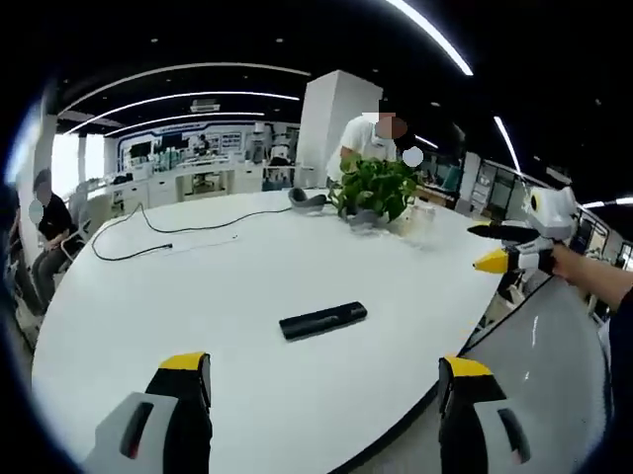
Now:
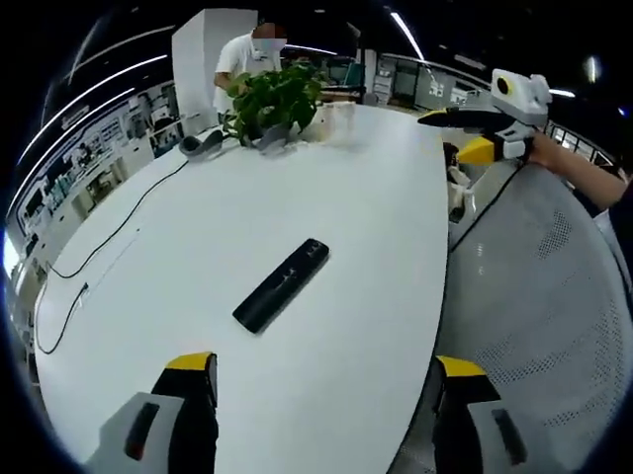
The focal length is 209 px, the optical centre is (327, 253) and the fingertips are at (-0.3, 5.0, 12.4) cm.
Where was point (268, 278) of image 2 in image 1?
[315, 312]
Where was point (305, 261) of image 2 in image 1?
[346, 313]
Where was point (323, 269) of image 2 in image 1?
[358, 324]
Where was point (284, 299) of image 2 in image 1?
[320, 329]
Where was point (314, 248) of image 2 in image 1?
[356, 308]
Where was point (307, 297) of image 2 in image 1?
[339, 335]
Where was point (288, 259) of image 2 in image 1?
[335, 308]
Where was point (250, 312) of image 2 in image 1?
[291, 327]
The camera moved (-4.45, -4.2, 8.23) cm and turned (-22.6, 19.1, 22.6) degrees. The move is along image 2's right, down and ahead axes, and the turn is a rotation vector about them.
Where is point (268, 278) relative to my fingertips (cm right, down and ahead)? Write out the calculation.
Same point in image 1: (315, 312)
Lens distortion: small
Corrected for the turn = (315, 312) rotated by (22.6, -19.1, -22.6) degrees = (252, 245)
Shift in y = 245 - 278 = -33 px
Pixels from centre = 245 - 253 = -8 px
Depth = (focal length * move down - pixels from centre * move ahead) / shift = (209 * (-4.2) - (-8) * 8.23) / (-33) = (-877.8 - (-65.84)) / (-33) = -811.96 / (-33) = 24.6 cm
Right of the camera ≈ -7.2 cm
Down from the camera ≈ 3.0 cm
Offset = (right, down, depth) - fingertips = (-7.2, 3.0, 24.6) - (-0.3, 5.0, 12.4) = (-6.9, -2.0, 12.2) cm
Would closing now pinch that exact spot? no
